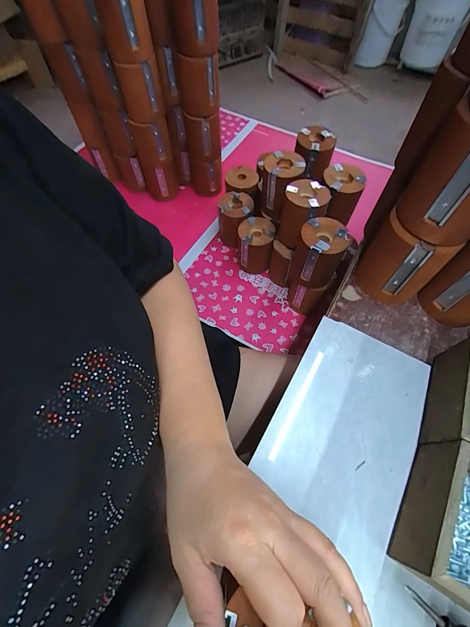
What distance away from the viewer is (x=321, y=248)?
0.475 meters

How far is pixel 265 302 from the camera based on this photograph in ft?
2.150

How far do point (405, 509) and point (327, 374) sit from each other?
132 millimetres

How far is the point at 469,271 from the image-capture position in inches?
12.46

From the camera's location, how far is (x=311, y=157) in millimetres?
628

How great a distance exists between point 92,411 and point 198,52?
64.6cm

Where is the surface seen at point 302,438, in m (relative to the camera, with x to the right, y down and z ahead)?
(0.067, 0.123, 0.293)

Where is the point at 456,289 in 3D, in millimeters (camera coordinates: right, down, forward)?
(252, -27, 338)

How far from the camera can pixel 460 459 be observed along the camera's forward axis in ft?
0.763

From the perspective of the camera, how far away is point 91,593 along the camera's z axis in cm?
17.3

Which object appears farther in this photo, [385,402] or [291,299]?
[291,299]

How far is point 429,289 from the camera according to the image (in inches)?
14.31

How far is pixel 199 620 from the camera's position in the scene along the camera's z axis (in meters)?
0.157

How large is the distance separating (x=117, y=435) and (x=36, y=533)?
2.19 inches

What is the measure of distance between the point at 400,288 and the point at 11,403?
1.252ft

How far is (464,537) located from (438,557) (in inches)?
2.41

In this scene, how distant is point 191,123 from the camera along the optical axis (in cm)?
66.7

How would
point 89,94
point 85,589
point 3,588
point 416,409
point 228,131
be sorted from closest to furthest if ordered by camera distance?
point 3,588
point 85,589
point 416,409
point 89,94
point 228,131

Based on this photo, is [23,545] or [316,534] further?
[316,534]

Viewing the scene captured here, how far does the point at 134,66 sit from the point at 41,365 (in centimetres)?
62.4

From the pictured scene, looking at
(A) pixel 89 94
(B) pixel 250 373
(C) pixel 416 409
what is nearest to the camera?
(C) pixel 416 409

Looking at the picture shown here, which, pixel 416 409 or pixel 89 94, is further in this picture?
pixel 89 94

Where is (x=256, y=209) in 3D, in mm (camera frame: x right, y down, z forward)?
(46, -226, 652)
